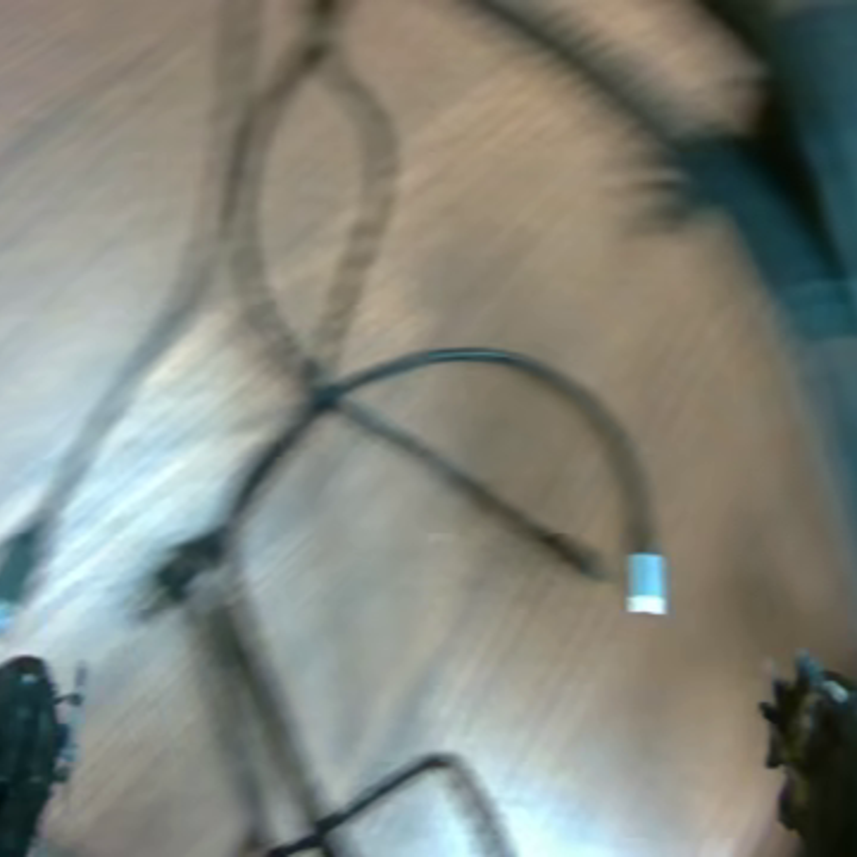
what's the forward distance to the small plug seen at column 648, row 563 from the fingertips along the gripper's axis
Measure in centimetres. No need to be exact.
That'd be 24 centimetres.
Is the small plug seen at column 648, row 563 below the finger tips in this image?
No.
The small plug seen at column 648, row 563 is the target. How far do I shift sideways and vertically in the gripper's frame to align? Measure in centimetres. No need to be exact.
Go 11 centimetres to the right and 15 centimetres down.
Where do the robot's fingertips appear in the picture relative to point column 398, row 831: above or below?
The robot's fingertips appear above point column 398, row 831 in the picture.
